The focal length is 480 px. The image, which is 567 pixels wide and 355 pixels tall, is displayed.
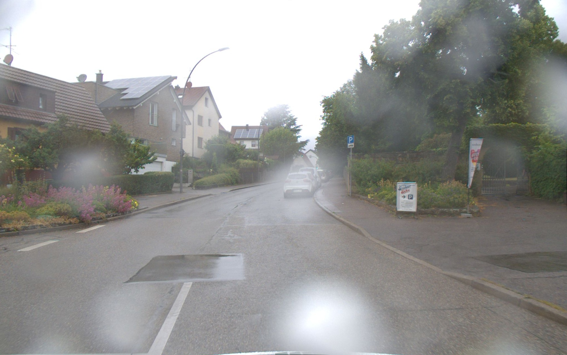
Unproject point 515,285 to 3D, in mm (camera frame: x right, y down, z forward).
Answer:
(2894, 1336, 6070)

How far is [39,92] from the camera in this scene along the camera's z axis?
29473 mm

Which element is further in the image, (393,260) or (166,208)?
(166,208)

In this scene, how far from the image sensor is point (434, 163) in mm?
22792

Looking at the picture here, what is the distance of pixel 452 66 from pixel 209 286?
15720 millimetres

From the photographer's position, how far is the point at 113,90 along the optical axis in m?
46.4

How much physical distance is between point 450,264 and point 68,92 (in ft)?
106

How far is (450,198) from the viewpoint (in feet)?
53.3

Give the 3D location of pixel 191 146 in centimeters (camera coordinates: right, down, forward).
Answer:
(-1239, -338, 6131)

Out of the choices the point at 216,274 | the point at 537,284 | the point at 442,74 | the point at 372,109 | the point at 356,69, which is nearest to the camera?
the point at 537,284

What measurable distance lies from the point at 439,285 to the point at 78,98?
32739mm

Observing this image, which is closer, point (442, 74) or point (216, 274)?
point (216, 274)

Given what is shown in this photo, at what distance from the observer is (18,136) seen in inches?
1091

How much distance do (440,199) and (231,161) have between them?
4007cm

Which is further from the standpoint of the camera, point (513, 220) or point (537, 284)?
point (513, 220)

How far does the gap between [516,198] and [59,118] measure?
87.1ft

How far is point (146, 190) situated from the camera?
107 feet

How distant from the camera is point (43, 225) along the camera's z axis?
43.5ft

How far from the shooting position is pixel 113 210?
55.3 feet

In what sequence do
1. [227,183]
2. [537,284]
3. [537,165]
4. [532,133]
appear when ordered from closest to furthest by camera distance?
[537,284] → [537,165] → [532,133] → [227,183]

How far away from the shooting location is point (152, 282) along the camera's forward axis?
6.92 metres

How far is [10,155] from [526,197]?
24.5m

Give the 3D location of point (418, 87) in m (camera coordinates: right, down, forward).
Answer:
(5.82, -3.70, 21.29)
